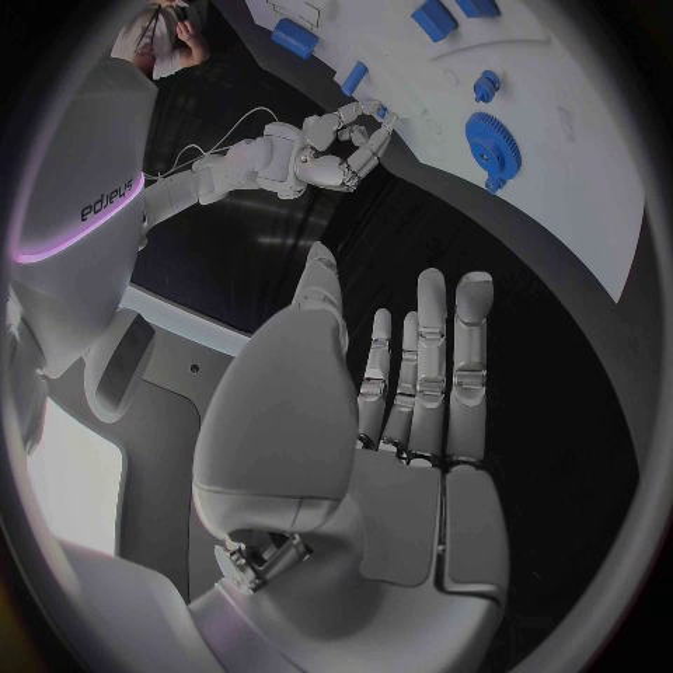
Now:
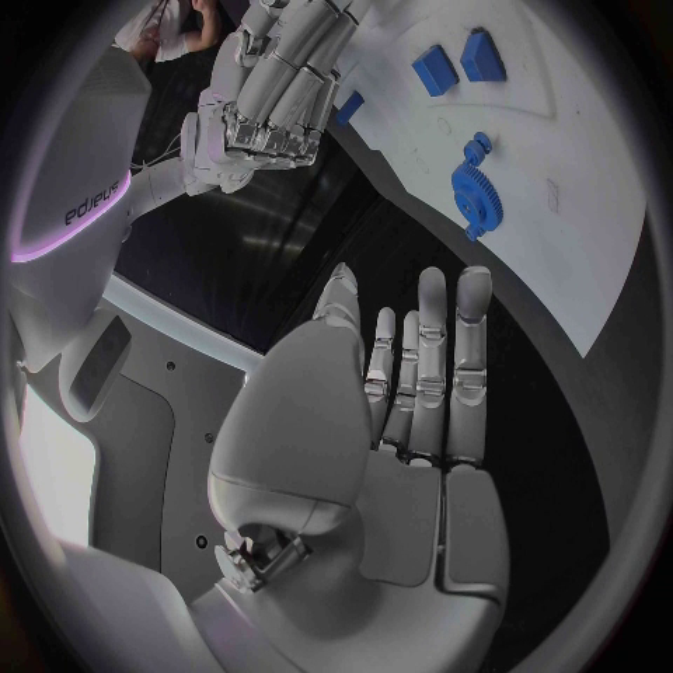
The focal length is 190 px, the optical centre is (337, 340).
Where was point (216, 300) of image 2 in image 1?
[235, 302]
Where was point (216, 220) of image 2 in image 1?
[230, 223]
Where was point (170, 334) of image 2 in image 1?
[192, 339]
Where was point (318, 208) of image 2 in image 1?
[331, 199]
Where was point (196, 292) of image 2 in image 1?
[216, 296]
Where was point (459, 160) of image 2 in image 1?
[470, 110]
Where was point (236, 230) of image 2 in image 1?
[249, 232]
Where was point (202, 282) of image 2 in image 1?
[220, 286]
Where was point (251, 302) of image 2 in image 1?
[270, 300]
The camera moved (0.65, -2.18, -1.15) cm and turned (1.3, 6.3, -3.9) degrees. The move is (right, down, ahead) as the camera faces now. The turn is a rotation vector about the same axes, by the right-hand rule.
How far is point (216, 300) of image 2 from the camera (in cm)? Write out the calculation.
In image 1: (235, 302)
Lens distortion: too large to triangulate
Depth by eye ≈ 126.0 cm
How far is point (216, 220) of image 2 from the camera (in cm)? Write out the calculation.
In image 1: (230, 223)
Lens distortion: too large to triangulate
Depth by eye ≈ 95.4 cm
